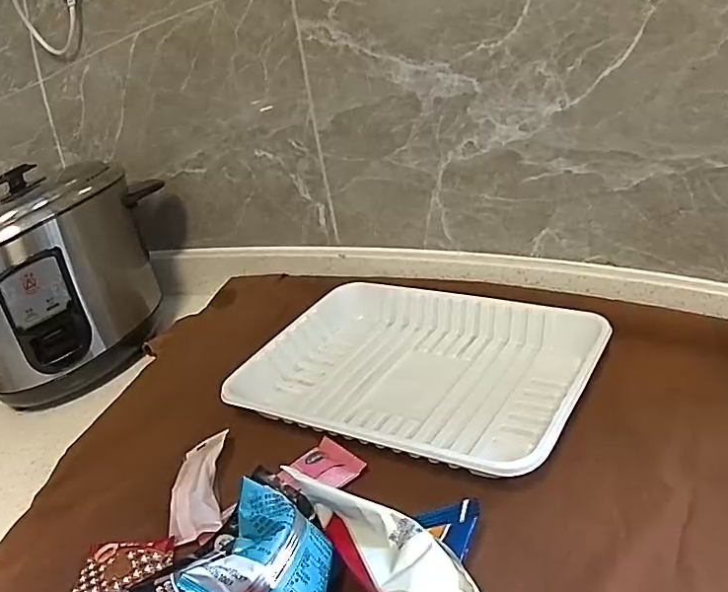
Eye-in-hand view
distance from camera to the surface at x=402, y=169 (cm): 58
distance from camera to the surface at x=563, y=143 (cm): 48
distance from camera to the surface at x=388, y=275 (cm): 62
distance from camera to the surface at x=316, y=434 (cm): 46
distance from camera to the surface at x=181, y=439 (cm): 49
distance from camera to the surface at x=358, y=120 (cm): 58
